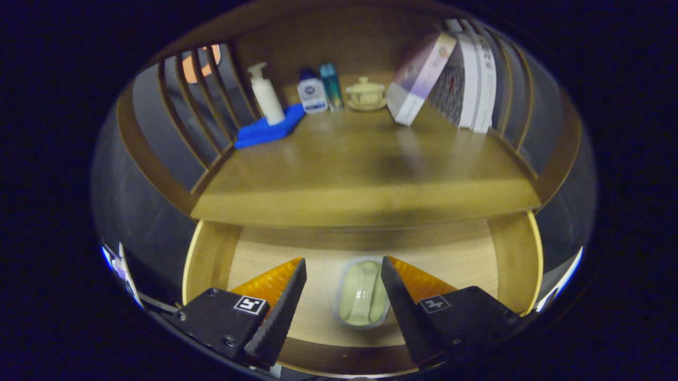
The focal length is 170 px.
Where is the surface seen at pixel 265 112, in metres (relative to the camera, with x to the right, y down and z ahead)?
(-0.171, -0.201, 0.303)

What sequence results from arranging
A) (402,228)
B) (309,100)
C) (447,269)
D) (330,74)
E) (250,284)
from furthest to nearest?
(309,100), (330,74), (447,269), (402,228), (250,284)

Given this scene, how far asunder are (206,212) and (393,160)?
277 mm

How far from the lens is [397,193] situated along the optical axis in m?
0.16

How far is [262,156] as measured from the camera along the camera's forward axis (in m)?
0.26

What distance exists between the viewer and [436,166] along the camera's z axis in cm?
17.9

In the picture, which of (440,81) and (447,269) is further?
(440,81)

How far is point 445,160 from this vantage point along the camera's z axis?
0.18 metres

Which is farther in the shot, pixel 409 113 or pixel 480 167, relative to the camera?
pixel 409 113

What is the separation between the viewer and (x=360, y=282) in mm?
186

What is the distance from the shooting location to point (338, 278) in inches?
8.44

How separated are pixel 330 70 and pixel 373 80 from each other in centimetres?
10.5

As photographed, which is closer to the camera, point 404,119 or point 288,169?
point 288,169

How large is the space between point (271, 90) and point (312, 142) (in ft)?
0.61

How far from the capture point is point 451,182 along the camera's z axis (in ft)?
0.52

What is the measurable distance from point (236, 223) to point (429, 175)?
0.23 meters

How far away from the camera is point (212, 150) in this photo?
24.9cm

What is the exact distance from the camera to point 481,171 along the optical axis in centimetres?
16.1

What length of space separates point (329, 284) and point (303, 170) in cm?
18.6

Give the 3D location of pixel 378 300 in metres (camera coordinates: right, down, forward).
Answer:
(0.042, 0.151, 0.166)

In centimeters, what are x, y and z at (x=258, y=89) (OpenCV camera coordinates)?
(-17.6, -24.6, 25.2)

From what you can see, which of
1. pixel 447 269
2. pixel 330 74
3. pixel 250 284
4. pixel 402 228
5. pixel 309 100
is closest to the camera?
pixel 250 284

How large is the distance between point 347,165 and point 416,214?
4.13 inches
